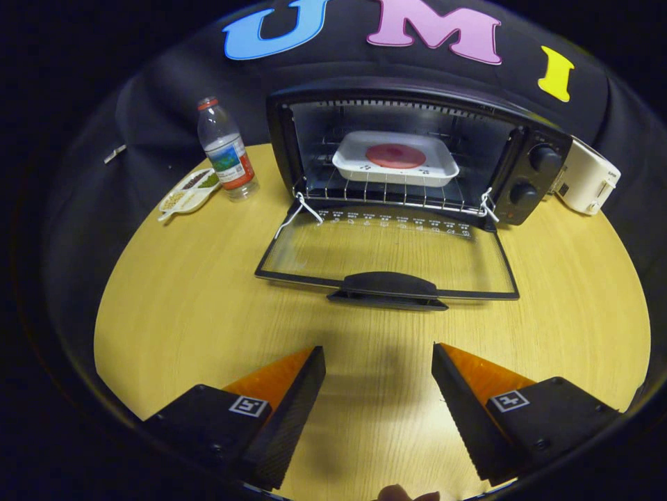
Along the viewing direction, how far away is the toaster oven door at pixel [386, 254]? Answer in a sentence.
The distance from the camera to the toaster oven door at pixel [386, 254] is 25.8 centimetres.
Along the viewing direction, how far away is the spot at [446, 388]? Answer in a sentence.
The distance from the camera to the spot at [446, 388] is 9.3 centimetres.
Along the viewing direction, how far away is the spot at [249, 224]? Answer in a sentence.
The distance from the camera to the spot at [249, 224] is 33.0 centimetres.
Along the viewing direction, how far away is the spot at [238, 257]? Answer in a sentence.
The distance from the camera to the spot at [238, 257] is 28.9 centimetres.
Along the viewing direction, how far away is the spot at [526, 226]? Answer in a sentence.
The distance from the camera to the spot at [526, 226] is 26.0 centimetres.
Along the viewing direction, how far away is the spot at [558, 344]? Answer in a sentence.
The distance from the camera to the spot at [558, 344] is 13.8 centimetres.
